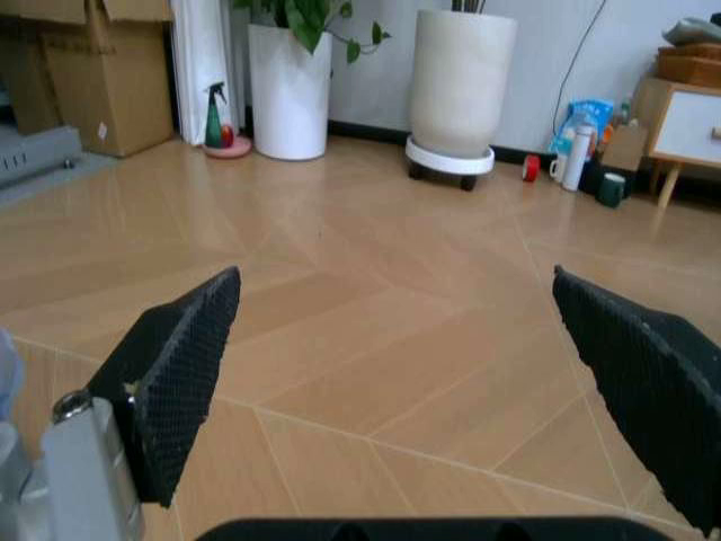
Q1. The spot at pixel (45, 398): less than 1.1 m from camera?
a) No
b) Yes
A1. b

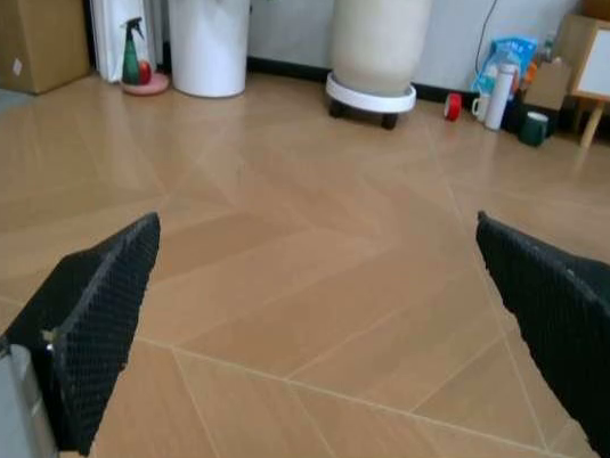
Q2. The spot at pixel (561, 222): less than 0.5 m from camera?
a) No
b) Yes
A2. a

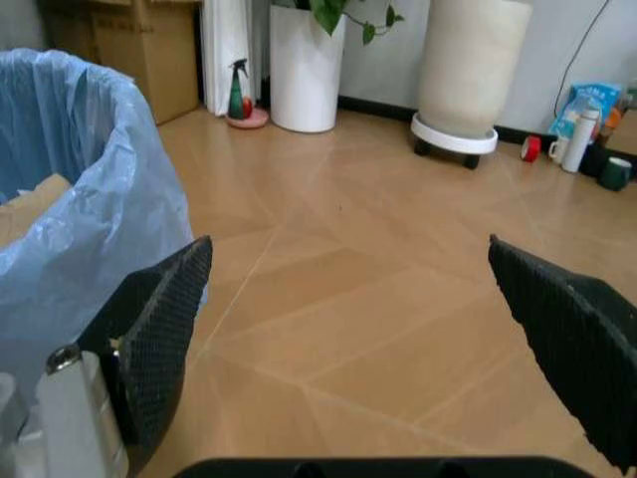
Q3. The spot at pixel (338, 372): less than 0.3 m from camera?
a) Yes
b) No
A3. b

